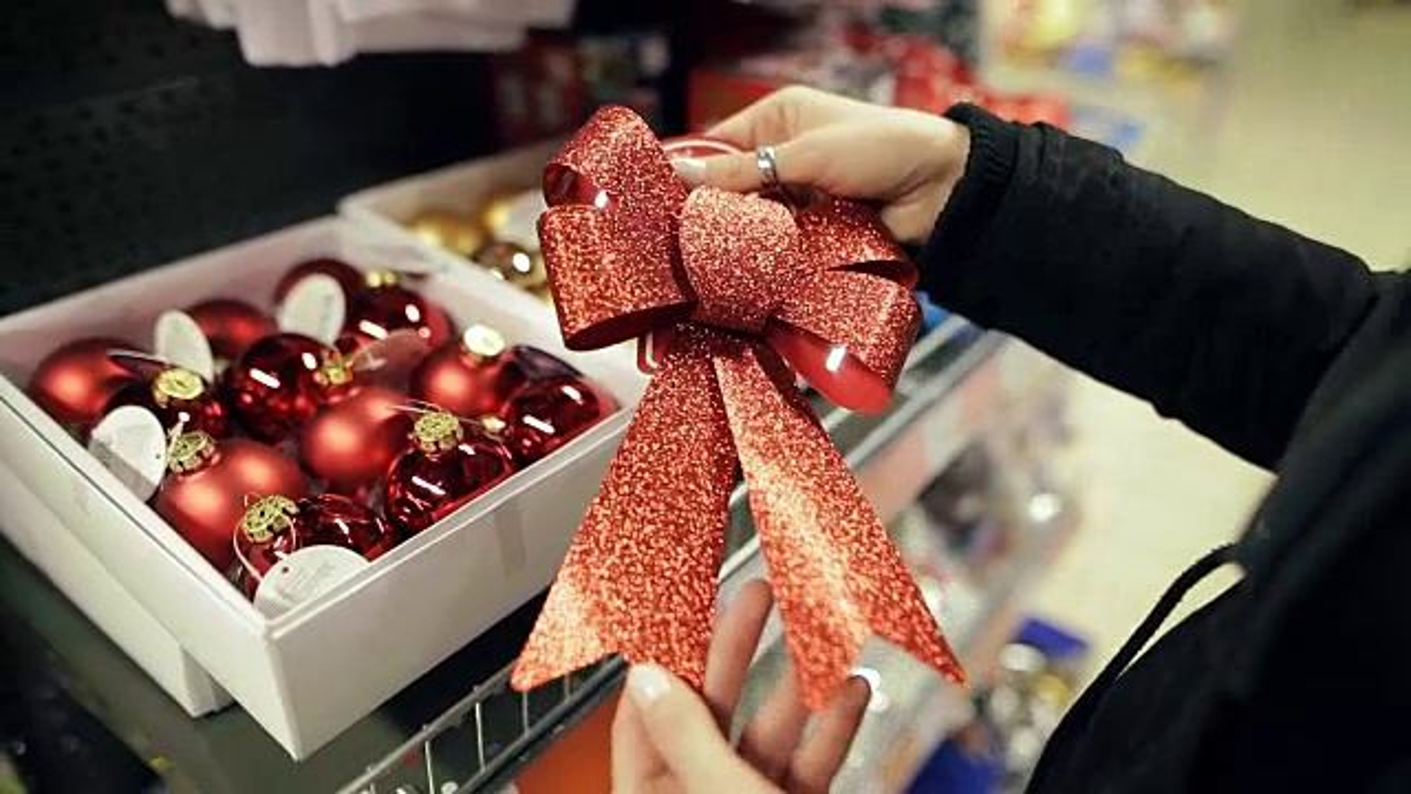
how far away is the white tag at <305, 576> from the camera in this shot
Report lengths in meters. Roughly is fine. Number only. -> 0.87
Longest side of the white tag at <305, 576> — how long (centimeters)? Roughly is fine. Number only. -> 5
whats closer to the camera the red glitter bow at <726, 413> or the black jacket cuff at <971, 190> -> red glitter bow
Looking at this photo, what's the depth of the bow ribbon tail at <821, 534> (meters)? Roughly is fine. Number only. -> 0.81
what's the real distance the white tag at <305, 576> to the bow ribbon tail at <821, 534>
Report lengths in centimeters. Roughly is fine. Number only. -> 25
